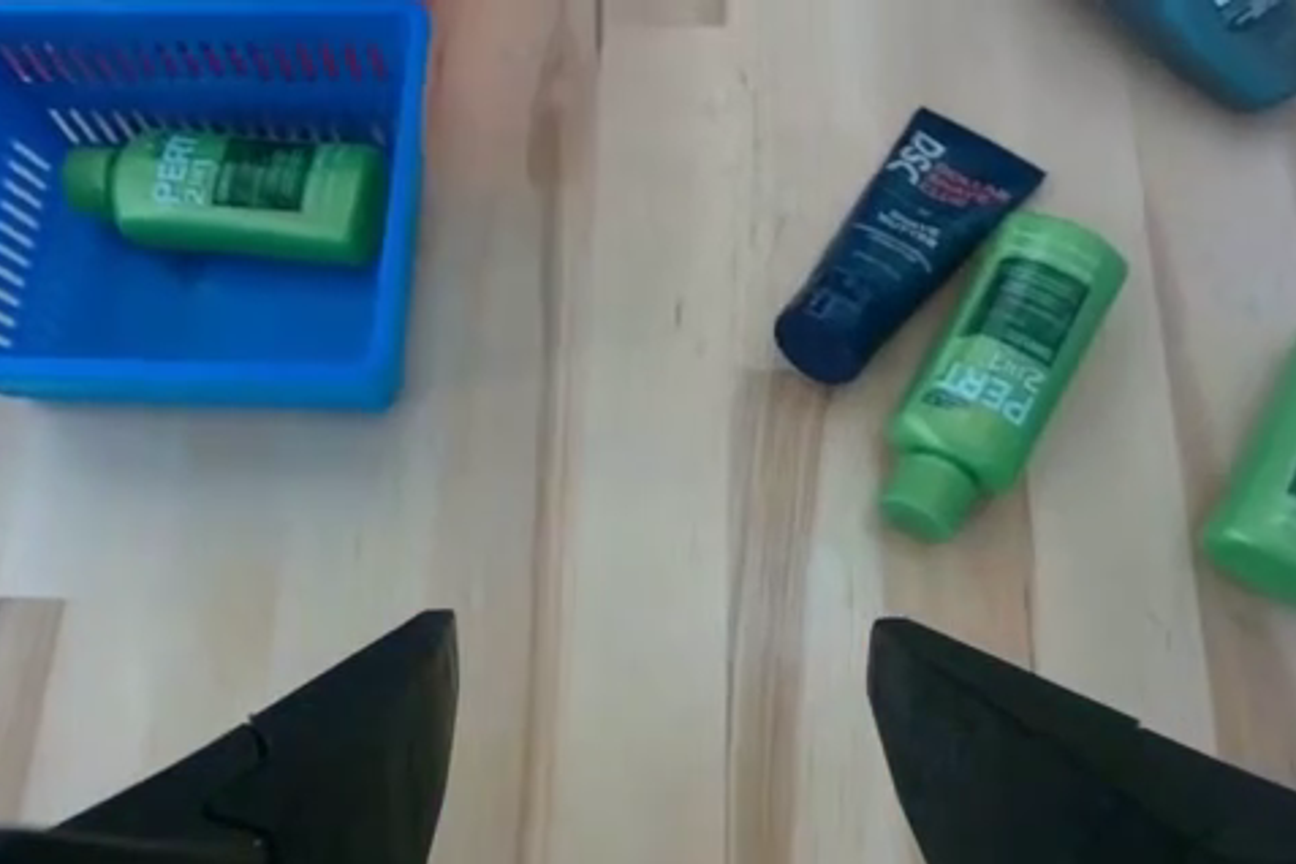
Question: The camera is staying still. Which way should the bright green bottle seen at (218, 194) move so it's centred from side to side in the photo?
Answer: right

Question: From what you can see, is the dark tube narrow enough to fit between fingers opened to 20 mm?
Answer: nope

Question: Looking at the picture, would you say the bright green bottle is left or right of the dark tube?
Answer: left

